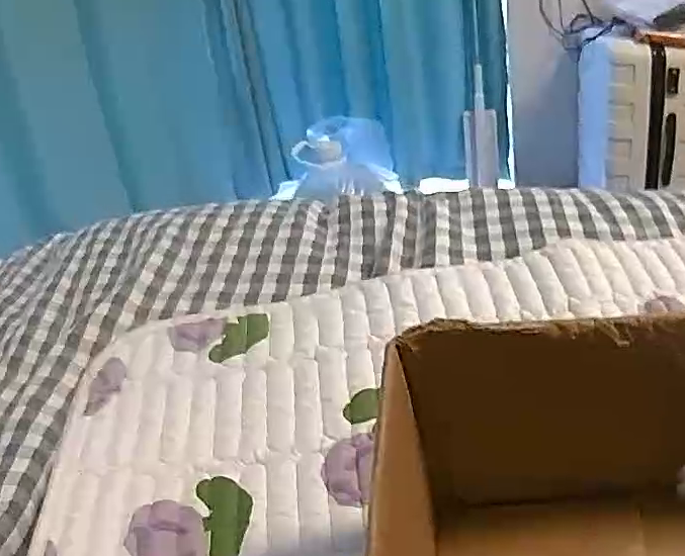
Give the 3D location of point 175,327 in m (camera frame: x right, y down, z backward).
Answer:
(-0.104, 0.026, -0.380)

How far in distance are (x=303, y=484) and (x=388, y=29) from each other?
1890mm

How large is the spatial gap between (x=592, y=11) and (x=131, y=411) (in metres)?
1.863

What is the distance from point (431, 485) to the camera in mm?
228

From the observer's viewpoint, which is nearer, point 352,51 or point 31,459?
point 31,459

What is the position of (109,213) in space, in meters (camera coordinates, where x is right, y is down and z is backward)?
(-0.540, -0.169, -1.380)

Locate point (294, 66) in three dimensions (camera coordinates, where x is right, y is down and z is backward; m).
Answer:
(-0.184, -0.723, -2.038)

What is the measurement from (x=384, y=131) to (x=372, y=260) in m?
1.649

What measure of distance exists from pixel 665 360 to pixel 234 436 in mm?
208

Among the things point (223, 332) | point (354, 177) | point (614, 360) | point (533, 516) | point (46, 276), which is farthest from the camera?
point (354, 177)

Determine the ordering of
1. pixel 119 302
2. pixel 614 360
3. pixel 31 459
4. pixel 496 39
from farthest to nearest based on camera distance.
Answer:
pixel 496 39 → pixel 119 302 → pixel 31 459 → pixel 614 360

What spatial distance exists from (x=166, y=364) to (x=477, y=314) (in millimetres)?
180

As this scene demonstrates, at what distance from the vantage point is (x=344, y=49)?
1993 millimetres

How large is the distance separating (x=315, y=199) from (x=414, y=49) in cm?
161.9

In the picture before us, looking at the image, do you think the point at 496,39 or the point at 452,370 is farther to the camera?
the point at 496,39

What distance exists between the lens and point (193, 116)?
182.4 cm

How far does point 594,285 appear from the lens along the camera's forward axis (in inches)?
13.47

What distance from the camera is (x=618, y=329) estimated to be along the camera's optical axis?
0.176 m

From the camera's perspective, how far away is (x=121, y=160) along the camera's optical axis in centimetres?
143.6

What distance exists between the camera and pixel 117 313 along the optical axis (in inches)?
15.65

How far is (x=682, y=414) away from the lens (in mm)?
195

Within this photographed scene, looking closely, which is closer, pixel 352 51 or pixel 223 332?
pixel 223 332

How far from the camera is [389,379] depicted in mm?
172
